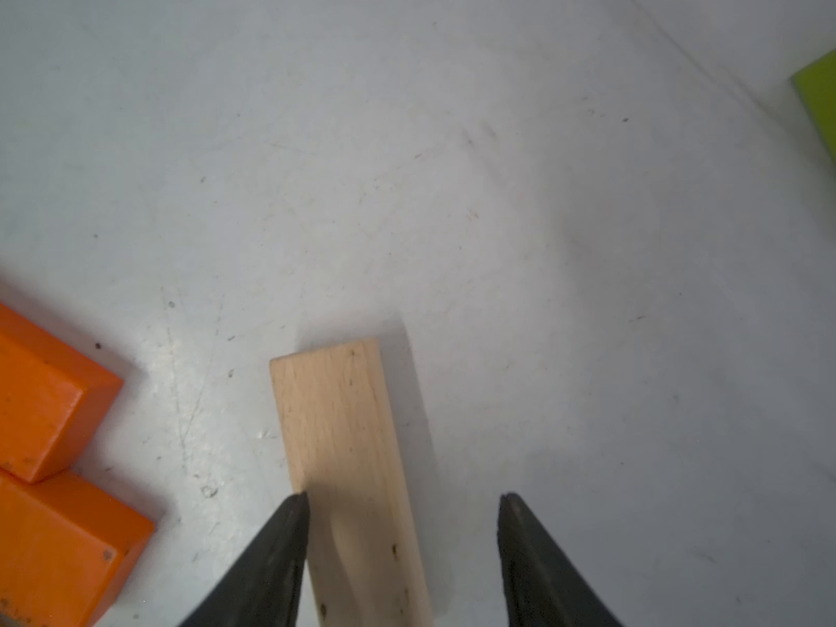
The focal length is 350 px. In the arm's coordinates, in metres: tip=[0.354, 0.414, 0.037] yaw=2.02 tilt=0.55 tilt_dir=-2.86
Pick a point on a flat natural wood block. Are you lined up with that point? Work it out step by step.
Flat natural wood block: at (350, 434)
Spot straight below the gripper: (404, 506)
Error right in the image ≈ -0.015 m
Error up in the image ≈ 0.019 m
Image right, in the arm's axes = (cos(yaw), sin(yaw)) = (cos(2.02), sin(2.02)) = (-0.434, 0.901)
Image up, in the arm's axes = (-sin(yaw), cos(yaw)) = (-0.901, -0.434)
Move = error right × image right + error up × image up = -0.015 × (-0.434, 0.901) + 0.019 × (-0.901, -0.434) = (-0.011, -0.022) m
New position = tip + move = (0.354, 0.414) + (-0.011, -0.022) = (0.343, 0.392) m
Distance to move = √((-0.011)² + (-0.022)²) = 0.025 m
Lined up (within 0.02 m)? 0.025 ≥ 0.02, so no
